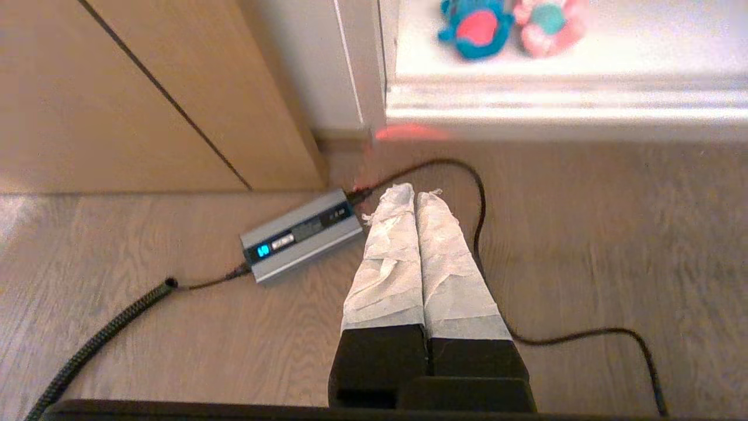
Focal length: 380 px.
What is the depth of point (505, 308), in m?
0.700
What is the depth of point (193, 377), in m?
0.714
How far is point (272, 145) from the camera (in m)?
0.651
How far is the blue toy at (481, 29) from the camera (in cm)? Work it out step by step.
Real span ≈ 13.6 cm
Endpoints: (442, 29), (509, 29)
Span in pixels = 509 - 442 = 67 px
Distance from the camera = focal length * real span / span in pixels = 380 * 13.6 / 67 = 77.1 cm
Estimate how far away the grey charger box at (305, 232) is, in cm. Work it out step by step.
Real span ≈ 22.6 cm
Endpoints: (247, 262), (353, 209)
Span in pixels = sqrt((353 - 247)^2 + (262 - 209)^2) = 119 px
Distance from the camera = focal length * real span / span in pixels = 380 * 22.6 / 119 = 72.2 cm
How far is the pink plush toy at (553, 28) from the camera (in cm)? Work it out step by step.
Real span ≈ 11.6 cm
Endpoints: (522, 28), (585, 28)
Span in pixels = 585 - 522 = 63 px
Distance from the camera = focal length * real span / span in pixels = 380 * 11.6 / 63 = 70.0 cm
